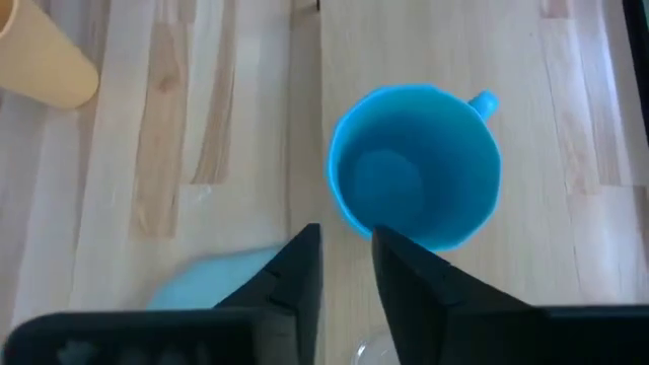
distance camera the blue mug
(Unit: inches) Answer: 9.7 inches
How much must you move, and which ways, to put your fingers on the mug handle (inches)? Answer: right by 3.2 inches / up by 1.2 inches / forward by 3.7 inches
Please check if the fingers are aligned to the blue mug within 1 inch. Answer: no
